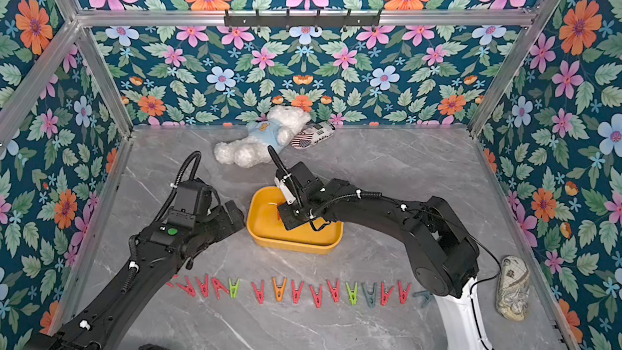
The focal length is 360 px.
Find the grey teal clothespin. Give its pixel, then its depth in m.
(370, 297), 0.861 m
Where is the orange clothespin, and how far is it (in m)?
(279, 289), 0.874 m
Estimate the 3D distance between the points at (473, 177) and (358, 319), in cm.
57.1
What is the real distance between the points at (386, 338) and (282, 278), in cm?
26.9
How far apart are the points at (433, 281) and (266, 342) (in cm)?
43.9
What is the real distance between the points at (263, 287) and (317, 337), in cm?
17.3
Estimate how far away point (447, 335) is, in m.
0.65
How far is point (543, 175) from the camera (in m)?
0.96
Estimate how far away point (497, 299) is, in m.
0.85
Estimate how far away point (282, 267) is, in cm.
92.2
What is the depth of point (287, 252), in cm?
94.7
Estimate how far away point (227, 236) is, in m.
0.76
